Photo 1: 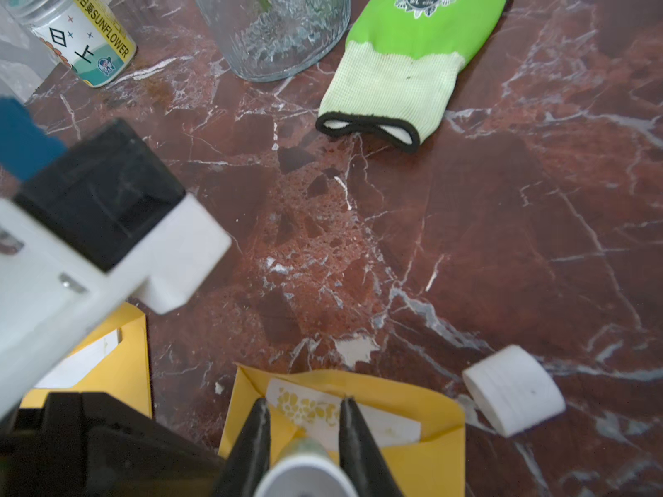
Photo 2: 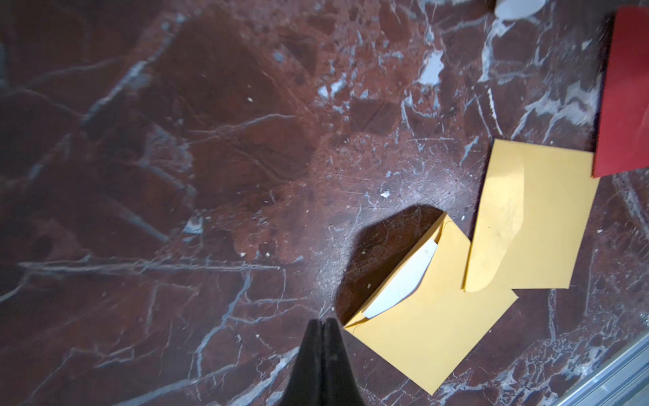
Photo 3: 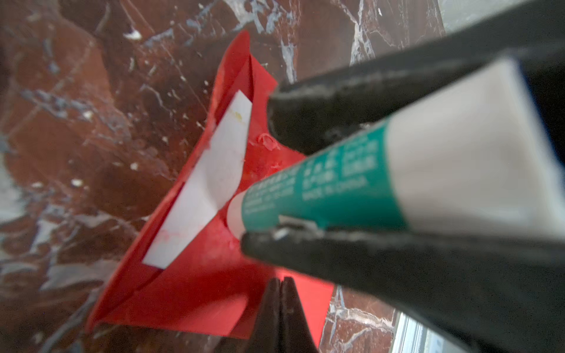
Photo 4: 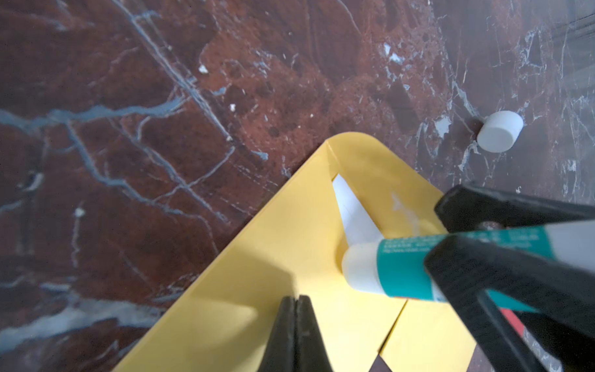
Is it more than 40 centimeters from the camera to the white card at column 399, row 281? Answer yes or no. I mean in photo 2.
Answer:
No.
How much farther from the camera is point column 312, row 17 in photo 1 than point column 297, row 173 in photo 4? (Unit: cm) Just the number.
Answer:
12.9
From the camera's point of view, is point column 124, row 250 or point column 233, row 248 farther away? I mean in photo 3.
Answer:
point column 233, row 248
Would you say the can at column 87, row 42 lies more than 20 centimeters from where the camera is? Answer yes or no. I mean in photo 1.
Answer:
Yes.
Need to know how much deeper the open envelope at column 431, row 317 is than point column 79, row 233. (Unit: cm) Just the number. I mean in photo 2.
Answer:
5.6
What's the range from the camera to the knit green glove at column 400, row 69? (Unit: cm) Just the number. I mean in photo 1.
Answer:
19.8
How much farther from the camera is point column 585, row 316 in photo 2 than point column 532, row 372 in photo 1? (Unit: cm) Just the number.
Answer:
10.9
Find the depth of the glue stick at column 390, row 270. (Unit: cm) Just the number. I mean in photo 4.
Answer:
8.9
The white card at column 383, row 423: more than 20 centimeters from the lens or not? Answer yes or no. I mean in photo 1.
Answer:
No.
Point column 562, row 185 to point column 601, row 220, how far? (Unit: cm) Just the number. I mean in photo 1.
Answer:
2.2
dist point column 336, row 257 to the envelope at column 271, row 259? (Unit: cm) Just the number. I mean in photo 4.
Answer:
3.5
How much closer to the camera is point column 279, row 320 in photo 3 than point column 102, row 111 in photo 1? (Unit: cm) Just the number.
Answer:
22.4
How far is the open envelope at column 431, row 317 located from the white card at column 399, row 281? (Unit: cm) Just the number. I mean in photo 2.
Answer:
4.8
